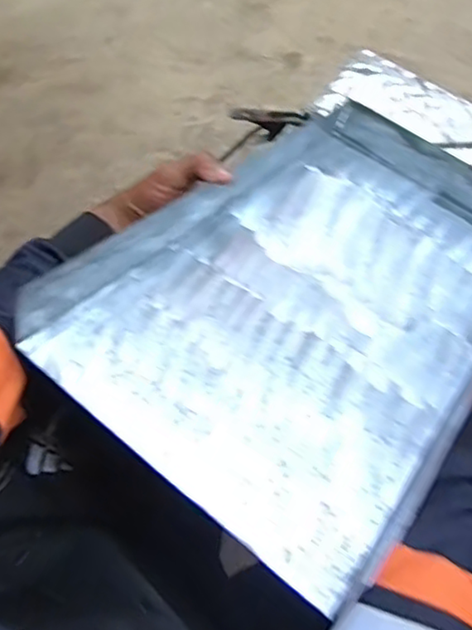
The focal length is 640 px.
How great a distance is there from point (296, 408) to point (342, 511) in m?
0.075

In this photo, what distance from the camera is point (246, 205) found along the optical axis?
596 millimetres

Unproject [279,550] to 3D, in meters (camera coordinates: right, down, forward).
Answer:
(0.026, 0.133, 0.386)

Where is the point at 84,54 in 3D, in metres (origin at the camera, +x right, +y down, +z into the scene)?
(-0.339, -0.583, 1.372)

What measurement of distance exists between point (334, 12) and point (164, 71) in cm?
42.3

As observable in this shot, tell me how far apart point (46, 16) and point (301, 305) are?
3.987 ft

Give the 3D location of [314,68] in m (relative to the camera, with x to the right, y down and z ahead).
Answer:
(0.172, -0.540, 1.334)

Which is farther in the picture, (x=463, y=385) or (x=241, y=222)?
(x=241, y=222)

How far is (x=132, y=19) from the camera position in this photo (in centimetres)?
139.3

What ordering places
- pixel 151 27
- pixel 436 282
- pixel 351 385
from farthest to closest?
1. pixel 151 27
2. pixel 436 282
3. pixel 351 385

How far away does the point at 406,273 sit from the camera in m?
0.584

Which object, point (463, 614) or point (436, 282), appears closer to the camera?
point (463, 614)

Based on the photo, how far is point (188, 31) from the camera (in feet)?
4.457

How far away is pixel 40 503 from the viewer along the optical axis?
19.23 inches

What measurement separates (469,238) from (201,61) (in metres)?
0.891

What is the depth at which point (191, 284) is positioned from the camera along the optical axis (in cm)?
52.0

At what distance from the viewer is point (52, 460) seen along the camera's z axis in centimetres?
50.2

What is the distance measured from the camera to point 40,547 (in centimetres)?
46.0

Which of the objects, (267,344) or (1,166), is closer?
(267,344)

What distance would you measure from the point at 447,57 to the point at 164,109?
2.083ft

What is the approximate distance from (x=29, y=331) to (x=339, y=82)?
0.695 meters

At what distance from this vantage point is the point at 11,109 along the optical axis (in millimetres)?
1329

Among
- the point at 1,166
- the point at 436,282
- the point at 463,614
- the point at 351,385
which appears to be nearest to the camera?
the point at 463,614
